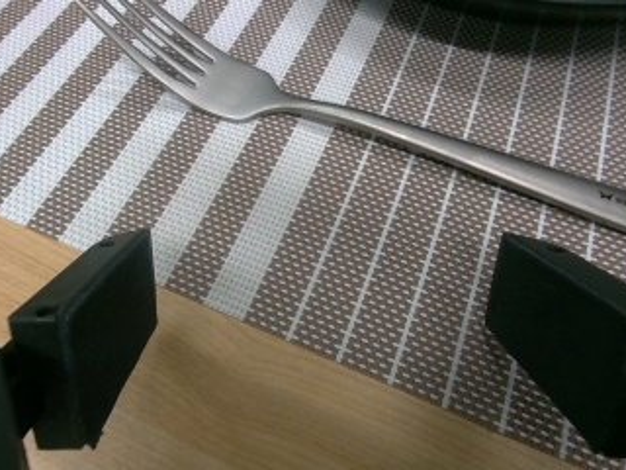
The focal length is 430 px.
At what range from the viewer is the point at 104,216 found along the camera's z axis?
0.115 metres

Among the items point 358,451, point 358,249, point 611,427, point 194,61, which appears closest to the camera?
point 611,427

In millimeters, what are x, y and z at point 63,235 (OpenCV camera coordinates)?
(-69, 0, 112)

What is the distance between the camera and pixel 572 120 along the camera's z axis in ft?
0.451

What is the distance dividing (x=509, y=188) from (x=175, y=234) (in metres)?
0.095

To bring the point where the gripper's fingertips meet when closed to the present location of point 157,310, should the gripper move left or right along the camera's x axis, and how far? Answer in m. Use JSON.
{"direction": "left", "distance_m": 0.039}

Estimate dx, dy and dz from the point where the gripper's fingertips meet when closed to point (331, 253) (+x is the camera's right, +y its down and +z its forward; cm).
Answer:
(0.5, -0.4, 0.1)

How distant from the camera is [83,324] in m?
0.061

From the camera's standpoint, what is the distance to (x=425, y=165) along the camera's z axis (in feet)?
0.418

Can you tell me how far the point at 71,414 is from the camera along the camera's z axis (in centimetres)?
6.0

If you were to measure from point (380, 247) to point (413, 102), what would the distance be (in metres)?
0.053

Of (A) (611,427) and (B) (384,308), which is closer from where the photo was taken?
(A) (611,427)

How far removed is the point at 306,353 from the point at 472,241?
5.4 centimetres

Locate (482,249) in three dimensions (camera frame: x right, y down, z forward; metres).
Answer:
(0.045, 0.004, 0.116)

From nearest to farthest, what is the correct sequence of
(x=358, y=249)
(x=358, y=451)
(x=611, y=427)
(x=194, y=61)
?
(x=611, y=427) < (x=358, y=451) < (x=358, y=249) < (x=194, y=61)

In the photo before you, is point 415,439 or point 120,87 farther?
point 120,87

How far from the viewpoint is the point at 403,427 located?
9.6 centimetres

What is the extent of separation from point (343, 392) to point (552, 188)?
0.079 metres

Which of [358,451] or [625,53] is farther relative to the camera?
[625,53]

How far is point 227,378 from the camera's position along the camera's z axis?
0.098 m

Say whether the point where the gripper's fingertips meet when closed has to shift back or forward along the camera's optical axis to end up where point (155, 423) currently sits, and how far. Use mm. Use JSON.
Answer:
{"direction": "back", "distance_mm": 19}

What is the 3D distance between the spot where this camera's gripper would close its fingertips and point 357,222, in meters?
0.018

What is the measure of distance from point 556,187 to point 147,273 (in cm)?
10.8

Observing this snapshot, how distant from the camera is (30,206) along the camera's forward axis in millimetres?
116

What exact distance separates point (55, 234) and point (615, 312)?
0.411 feet

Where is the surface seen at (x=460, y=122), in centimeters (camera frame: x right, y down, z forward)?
(4.5, -3.5, 13.5)

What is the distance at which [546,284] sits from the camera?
7.8cm
